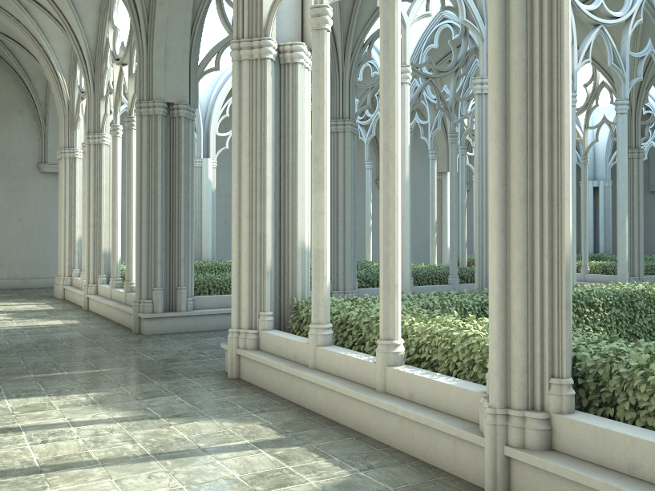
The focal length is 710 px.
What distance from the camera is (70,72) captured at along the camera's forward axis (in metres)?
19.4

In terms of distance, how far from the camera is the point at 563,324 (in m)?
4.46

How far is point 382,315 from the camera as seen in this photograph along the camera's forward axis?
243 inches

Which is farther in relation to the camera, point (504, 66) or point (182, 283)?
point (182, 283)

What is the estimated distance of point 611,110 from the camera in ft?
102

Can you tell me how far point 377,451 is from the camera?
5652 millimetres

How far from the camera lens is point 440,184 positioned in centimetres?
2630

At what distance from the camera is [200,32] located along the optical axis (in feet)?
43.3

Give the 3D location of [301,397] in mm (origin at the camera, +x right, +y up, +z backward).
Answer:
(-261, -1525, -7191)

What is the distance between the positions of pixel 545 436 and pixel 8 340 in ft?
32.7

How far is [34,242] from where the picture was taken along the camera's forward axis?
23.7 m

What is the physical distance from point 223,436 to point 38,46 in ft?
53.6

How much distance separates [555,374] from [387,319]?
1.92m

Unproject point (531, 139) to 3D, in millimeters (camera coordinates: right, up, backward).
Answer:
(1316, 684, -4521)

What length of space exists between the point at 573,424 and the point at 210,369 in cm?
573

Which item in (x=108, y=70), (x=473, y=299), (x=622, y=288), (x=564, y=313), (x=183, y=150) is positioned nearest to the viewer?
(x=564, y=313)

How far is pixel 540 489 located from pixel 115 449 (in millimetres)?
3329

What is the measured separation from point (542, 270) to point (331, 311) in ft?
11.8

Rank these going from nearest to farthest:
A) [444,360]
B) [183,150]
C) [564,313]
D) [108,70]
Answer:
[564,313]
[444,360]
[183,150]
[108,70]

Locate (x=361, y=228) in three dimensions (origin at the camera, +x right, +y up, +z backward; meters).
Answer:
(1.45, 0.71, -29.71)

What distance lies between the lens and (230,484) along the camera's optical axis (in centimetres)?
494

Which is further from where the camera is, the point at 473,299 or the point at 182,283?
the point at 182,283

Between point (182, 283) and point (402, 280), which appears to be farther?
point (182, 283)
